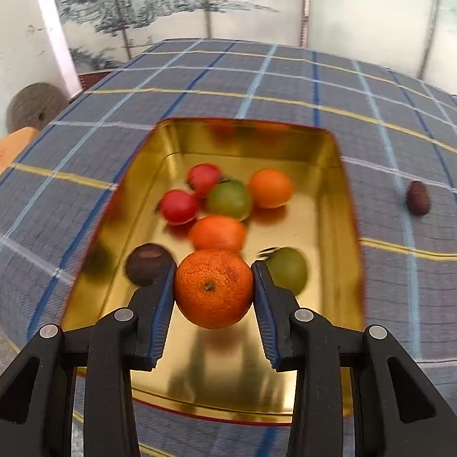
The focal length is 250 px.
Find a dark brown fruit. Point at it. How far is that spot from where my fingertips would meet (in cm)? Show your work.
Where the fingertips would meet: at (211, 266), depth: about 13.1 cm
Dark brown fruit: at (147, 264), depth: about 16.8 cm
Forward = object depth - fingertip depth = 16.8 - 13.1 = 3.7 cm
Right of the fingertips: about -4.4 cm
Down from the fingertips: about 0.9 cm
Straight-line distance = sqrt(forward^2 + right^2 + down^2) = sqrt(3.7^2 + (-4.4)^2 + 0.9^2) = 5.8 cm
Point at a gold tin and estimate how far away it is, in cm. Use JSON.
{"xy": [343, 209], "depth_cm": 17.7}
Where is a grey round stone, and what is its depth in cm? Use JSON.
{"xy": [34, 111], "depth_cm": 119.9}
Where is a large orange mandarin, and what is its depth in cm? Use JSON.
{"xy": [213, 288], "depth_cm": 9.9}
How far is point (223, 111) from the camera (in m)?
0.34
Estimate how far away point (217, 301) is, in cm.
9.7
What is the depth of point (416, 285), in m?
0.16
